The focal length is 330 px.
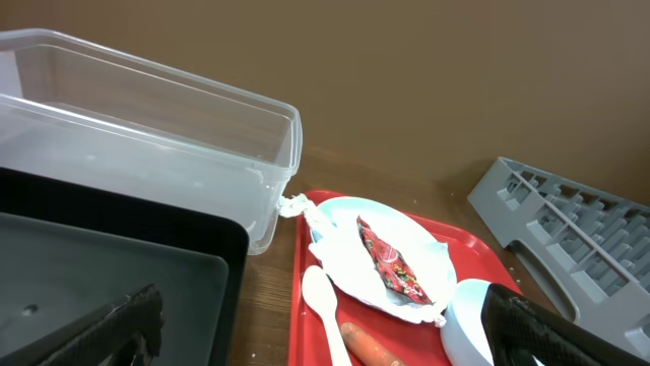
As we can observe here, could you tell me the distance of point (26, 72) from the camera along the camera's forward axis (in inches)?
14.50

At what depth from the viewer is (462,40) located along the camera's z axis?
1.755 ft

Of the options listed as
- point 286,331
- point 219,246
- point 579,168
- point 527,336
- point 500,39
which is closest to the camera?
point 527,336

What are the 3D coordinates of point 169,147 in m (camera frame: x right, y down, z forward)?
(-0.128, -0.030, 0.269)

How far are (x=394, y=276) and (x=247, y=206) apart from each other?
0.161 metres

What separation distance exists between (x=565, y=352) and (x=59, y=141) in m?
0.336

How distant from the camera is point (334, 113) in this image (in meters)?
0.594

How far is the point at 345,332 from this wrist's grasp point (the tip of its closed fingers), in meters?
0.207

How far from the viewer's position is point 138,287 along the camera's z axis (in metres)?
0.261

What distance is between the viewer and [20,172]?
267mm

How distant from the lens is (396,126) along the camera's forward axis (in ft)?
2.007

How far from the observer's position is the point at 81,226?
290 mm

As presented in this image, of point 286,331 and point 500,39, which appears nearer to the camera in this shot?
point 286,331

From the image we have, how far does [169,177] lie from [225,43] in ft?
1.064

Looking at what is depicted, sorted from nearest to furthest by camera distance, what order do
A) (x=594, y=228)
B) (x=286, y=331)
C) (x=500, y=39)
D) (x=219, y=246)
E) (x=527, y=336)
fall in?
(x=527, y=336)
(x=286, y=331)
(x=219, y=246)
(x=500, y=39)
(x=594, y=228)

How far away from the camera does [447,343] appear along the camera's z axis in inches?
11.78

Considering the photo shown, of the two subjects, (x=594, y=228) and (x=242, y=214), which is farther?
(x=594, y=228)

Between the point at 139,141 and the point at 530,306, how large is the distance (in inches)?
11.07

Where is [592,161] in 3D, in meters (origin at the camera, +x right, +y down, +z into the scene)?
(0.545, -0.047, 0.664)

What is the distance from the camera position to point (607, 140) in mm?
640

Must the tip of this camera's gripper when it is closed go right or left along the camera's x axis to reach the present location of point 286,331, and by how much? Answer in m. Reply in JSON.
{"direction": "left", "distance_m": 0.032}

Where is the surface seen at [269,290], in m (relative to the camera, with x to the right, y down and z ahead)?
(-0.052, 0.099, 0.309)

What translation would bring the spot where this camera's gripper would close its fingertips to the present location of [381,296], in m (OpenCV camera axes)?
(0.052, 0.069, 0.208)

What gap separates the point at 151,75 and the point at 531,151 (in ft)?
2.209

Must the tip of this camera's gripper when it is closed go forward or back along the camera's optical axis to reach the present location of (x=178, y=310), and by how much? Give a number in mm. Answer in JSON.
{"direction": "forward", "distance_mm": 162}

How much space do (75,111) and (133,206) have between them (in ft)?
0.749

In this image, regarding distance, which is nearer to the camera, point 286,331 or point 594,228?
point 286,331
